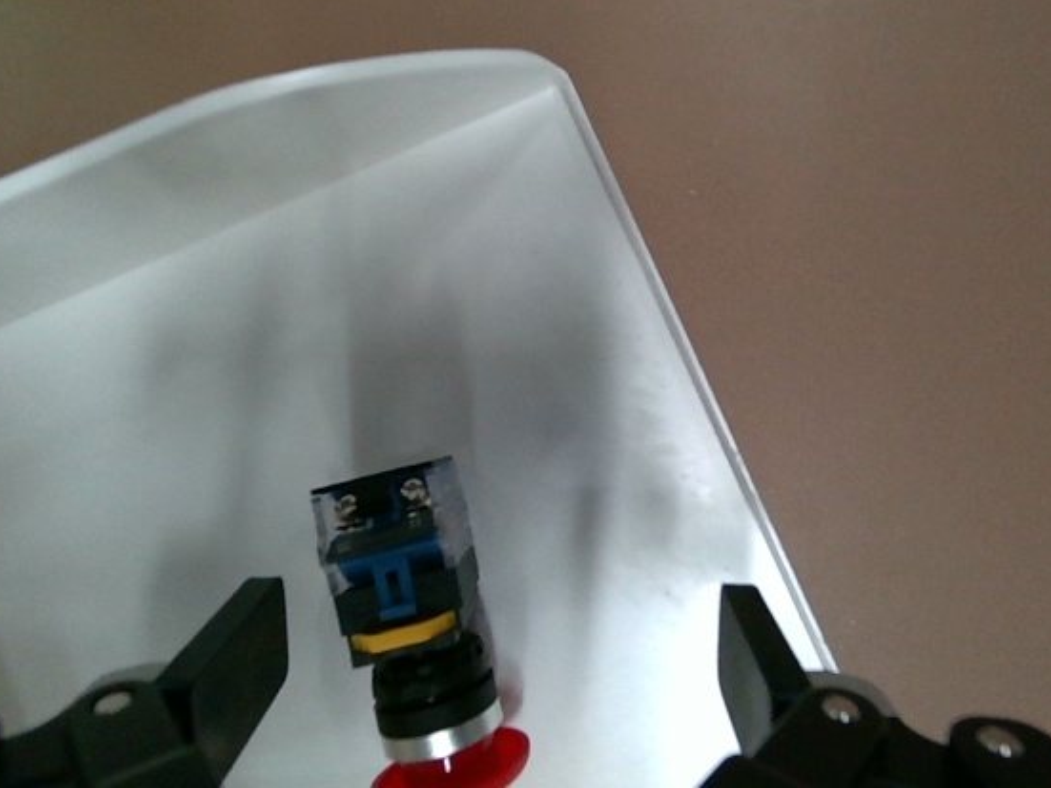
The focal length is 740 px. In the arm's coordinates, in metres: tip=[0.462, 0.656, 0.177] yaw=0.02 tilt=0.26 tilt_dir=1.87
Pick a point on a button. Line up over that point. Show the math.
Button: pixel (411, 626)
Where the gripper would land: (527, 569)
Error right in the image ≈ -0.023 m
Error up in the image ≈ -0.006 m
Image right, in the arm's axes = (cos(yaw), sin(yaw)) = (cos(0.02), sin(0.02)) = (1.000, 0.020)
Image up, in the arm's axes = (-sin(yaw), cos(yaw)) = (-0.020, 1.000)
Move = error right × image right + error up × image up = -0.023 × (1.000, 0.020) + (-0.006) × (-0.020, 1.000) = (-0.023, -0.006) m
Goal = tip + move = (0.462, 0.656) + (-0.023, -0.006) = (0.439, 0.650) m
Distance to move = √((-0.023)² + (-0.006)²) = 0.024 m
Lined up before the move (within 0.02 m)? 0.024 ≥ 0.02, so no
